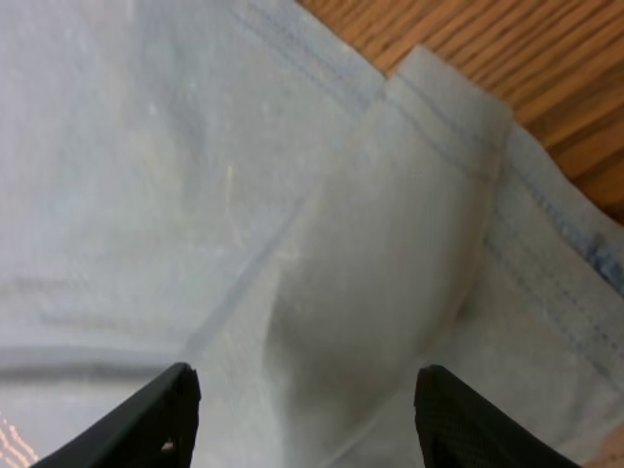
How far away does pixel (x=160, y=423) sit from the point where this was shot?

2.9 in

How far away does pixel (x=469, y=103) sit from the point where this was shot?

4.7 in

How far away does pixel (x=488, y=424) sit from the point where this was shot?

2.6 in

How far away does pixel (x=427, y=133) sit from the point where this was shot?

4.9 in

How far away does pixel (x=312, y=208) sit from the point where this was shot?

5.5 in

How far away does pixel (x=542, y=351) sit from the point where this was shot?

4.8 in

what is distance of pixel (x=427, y=24) to the camera

4.8 in

